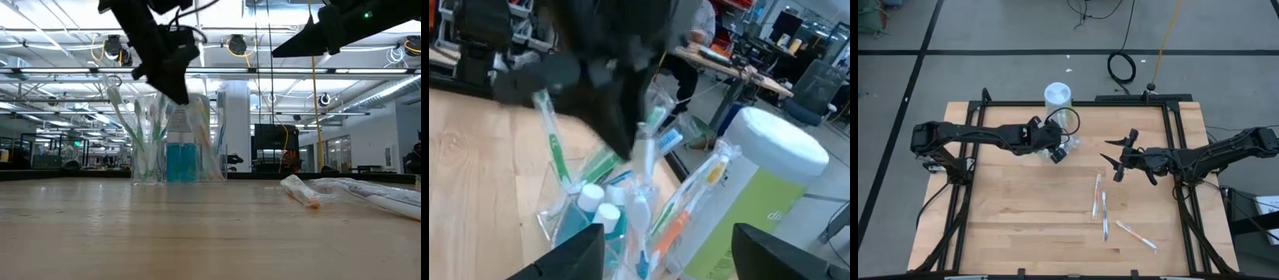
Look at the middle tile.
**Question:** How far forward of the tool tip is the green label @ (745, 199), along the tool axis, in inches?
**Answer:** 8.4

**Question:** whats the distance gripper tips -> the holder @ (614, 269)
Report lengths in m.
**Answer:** 0.231

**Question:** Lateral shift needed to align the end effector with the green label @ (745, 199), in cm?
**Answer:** 10.1 right

